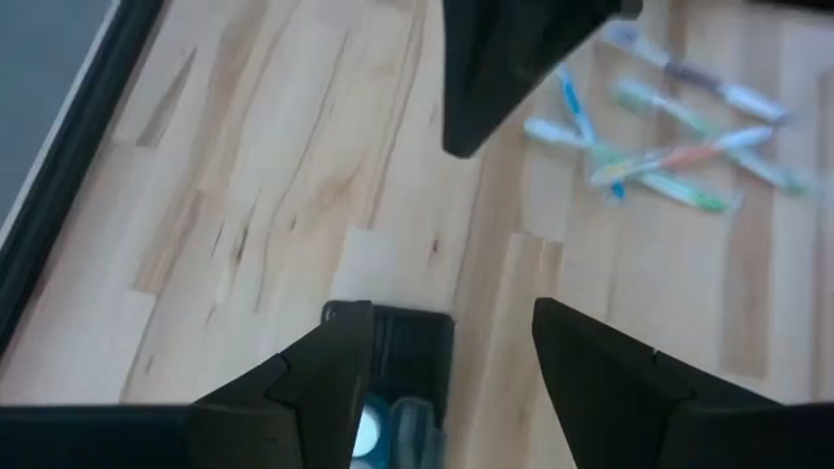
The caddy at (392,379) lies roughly 0.147 m from the fingertips.
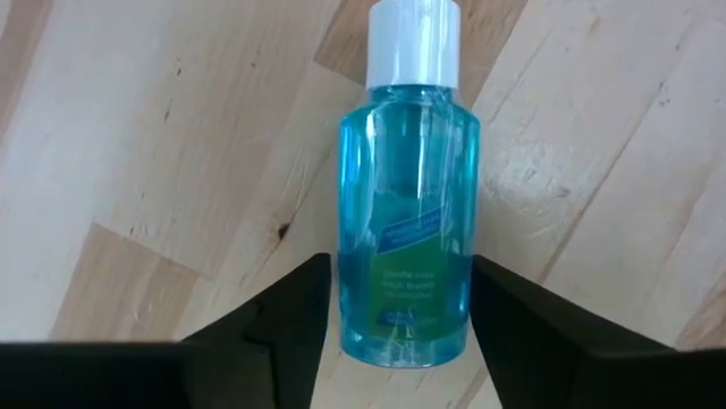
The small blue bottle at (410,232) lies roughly 0.025 m from the fingertips.
